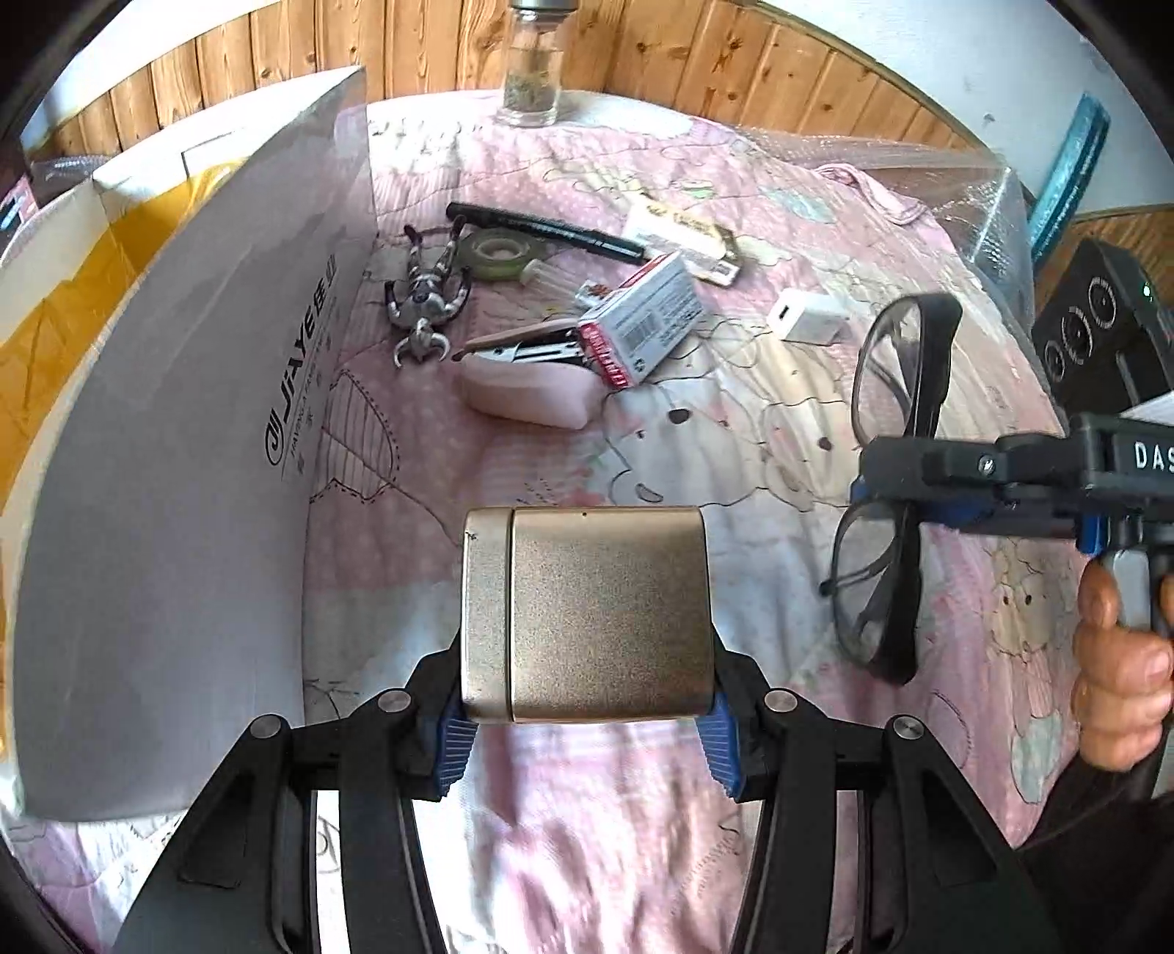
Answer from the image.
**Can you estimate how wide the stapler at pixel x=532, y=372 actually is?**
2.2 in

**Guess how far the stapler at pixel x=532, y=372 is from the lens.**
6.9 in

